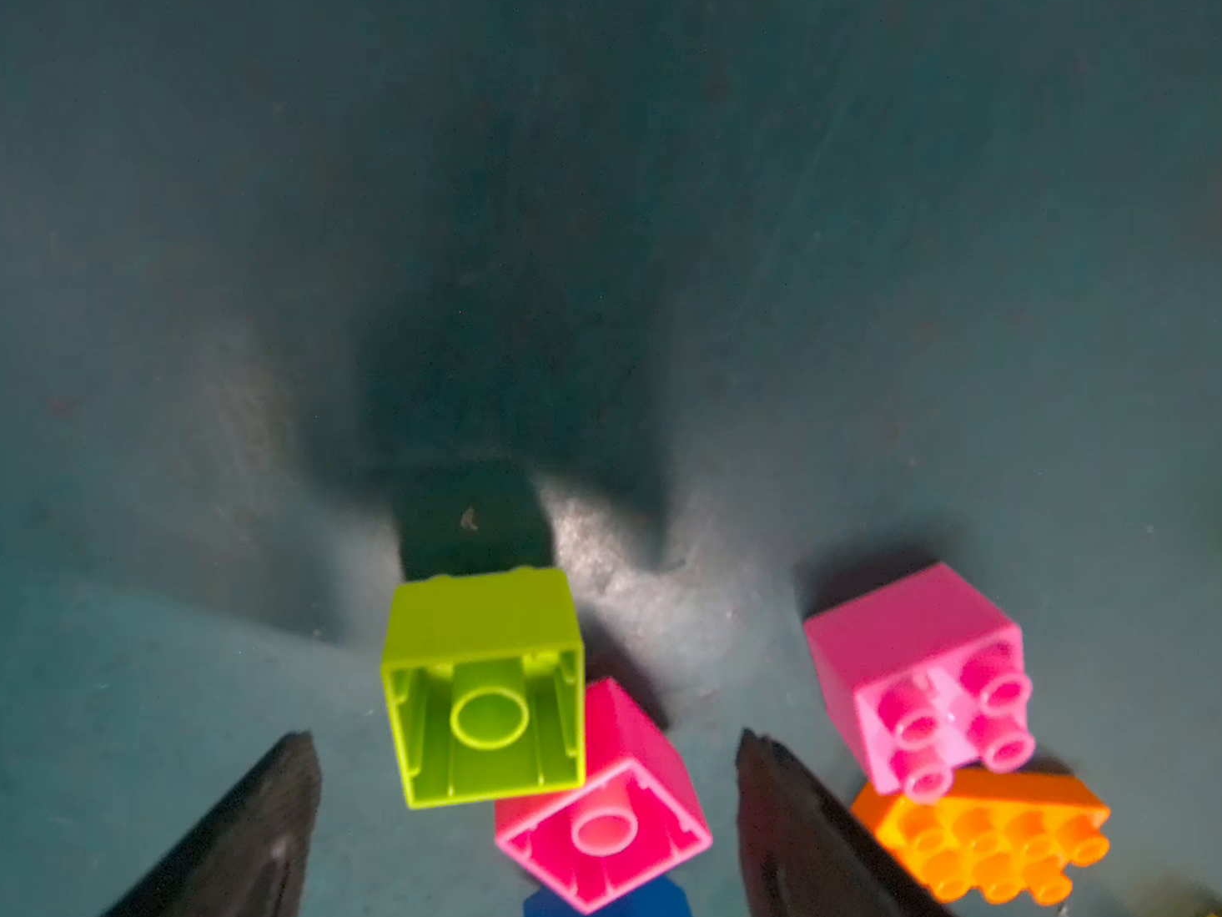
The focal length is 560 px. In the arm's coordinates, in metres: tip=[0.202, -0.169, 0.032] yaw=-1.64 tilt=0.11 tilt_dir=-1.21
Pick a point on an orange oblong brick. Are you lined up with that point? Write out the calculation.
Orange oblong brick: pixel (988, 836)
Going straight down, the gripper lands at: (531, 769)
Offset right in the picture ~ 0.113 m
Offset up in the picture ~ -0.051 m
Picture right, in the arm's axes = (cos(yaw), sin(yaw)) = (cos(-1.64), sin(-1.64)) = (-0.069, -0.998)
Picture up, in the arm's axes = (-sin(yaw), cos(yaw)) = (0.998, -0.069)
Move = offset right * picture right + offset up * picture up = 0.113 * (-0.069, -0.998) + (-0.051) * (0.998, -0.069) = (-0.059, -0.109) m
Goal = tip + move = (0.202, -0.169) + (-0.059, -0.109) = (0.143, -0.278) m
Distance to move = sqrt((-0.059)**2 + (-0.109)**2) = 0.124 m
Lined up (within 0.02 m)? 0.124 >= 0.02, so no
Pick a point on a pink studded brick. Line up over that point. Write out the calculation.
Pink studded brick: pixel (926, 662)
Going straight down, the gripper lands at: (531, 769)
Offset right in the picture ~ 0.073 m
Offset up in the picture ~ 0.010 m
Picture right, in the arm's axes = (cos(yaw), sin(yaw)) = (cos(-1.64), sin(-1.64)) = (-0.069, -0.998)
Picture up, in the arm's axes = (-sin(yaw), cos(yaw)) = (0.998, -0.069)
Move = offset right * picture right + offset up * picture up = 0.073 * (-0.069, -0.998) + 0.010 * (0.998, -0.069) = (0.005, -0.074) m
Goal = tip + move = (0.202, -0.169) + (0.005, -0.074) = (0.207, -0.243) m
Distance to move = sqrt(0.005**2 + (-0.074)**2) = 0.074 m
Lined up already (within 0.02 m)? 0.074 >= 0.02, so no
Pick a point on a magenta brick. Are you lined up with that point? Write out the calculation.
Magenta brick: pixel (606, 817)
Going straight down, the gripper lands at: (531, 769)
Offset right in the picture ~ 0.016 m
Offset up in the picture ~ -0.023 m
Picture right, in the arm's axes = (cos(yaw), sin(yaw)) = (cos(-1.64), sin(-1.64)) = (-0.069, -0.998)
Picture up, in the arm's axes = (-sin(yaw), cos(yaw)) = (0.998, -0.069)
Move = offset right * picture right + offset up * picture up = 0.016 * (-0.069, -0.998) + (-0.023) * (0.998, -0.069) = (-0.024, -0.014) m
Goal = tip + move = (0.202, -0.169) + (-0.024, -0.014) = (0.178, -0.183) m
Distance to move = sqrt((-0.024)**2 + (-0.014)**2) = 0.028 m
Lined up (within 0.02 m)? 0.028 >= 0.02, so no
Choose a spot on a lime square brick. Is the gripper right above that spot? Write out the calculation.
Lime square brick: pixel (485, 687)
Going straight down, the gripper lands at: (531, 769)
Offset right in the picture ~ -0.007 m
Offset up in the picture ~ 0.017 m
Picture right, in the arm's axes = (cos(yaw), sin(yaw)) = (cos(-1.64), sin(-1.64)) = (-0.069, -0.998)
Picture up, in the arm's axes = (-sin(yaw), cos(yaw)) = (0.998, -0.069)
Move = offset right * picture right + offset up * picture up = -0.007 * (-0.069, -0.998) + 0.017 * (0.998, -0.069) = (0.017, 0.006) m
Goal = tip + move = (0.202, -0.169) + (0.017, 0.006) = (0.219, -0.163) m
Distance to move = sqrt(0.017**2 + 0.006**2) = 0.018 m
Lined up (within 0.02 m)? 0.018 < 0.02, so yes
